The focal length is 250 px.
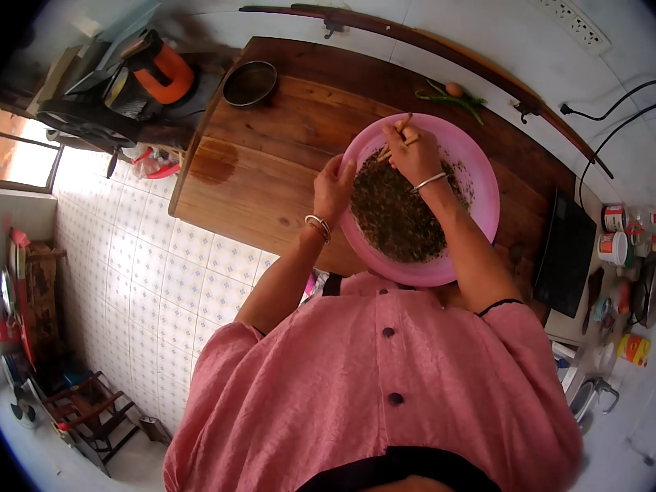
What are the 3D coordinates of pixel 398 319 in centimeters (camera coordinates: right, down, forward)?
(7.8, 8.2, 26.6)

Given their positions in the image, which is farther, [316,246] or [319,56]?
[319,56]

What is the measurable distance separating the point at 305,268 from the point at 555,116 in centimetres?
76.3

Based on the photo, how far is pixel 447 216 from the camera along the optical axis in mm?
317

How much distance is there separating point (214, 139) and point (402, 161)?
0.501m

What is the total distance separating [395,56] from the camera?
53.3 centimetres

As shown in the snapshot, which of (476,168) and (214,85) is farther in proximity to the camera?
(214,85)

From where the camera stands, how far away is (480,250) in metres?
0.295

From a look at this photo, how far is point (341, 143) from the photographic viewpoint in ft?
1.864

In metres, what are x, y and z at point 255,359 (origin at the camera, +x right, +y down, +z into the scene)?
(-0.079, 0.119, 0.243)

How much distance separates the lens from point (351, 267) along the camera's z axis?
0.581 m

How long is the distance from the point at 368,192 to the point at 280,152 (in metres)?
0.234

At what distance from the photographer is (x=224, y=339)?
0.294 meters

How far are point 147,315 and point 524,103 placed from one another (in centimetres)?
222.9

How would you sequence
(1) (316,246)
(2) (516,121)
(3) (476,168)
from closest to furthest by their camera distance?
(1) (316,246) → (3) (476,168) → (2) (516,121)

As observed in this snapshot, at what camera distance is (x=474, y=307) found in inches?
11.99

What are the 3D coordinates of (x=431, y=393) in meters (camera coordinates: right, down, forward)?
(0.085, 0.124, 0.173)

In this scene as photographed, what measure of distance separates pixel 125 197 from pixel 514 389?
2.114 m

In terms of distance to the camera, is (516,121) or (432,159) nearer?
(432,159)

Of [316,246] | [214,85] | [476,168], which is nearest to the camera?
[316,246]

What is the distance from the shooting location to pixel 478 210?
1.564ft

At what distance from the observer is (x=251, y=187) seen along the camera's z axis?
57.9cm

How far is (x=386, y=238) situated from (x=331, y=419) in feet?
1.359
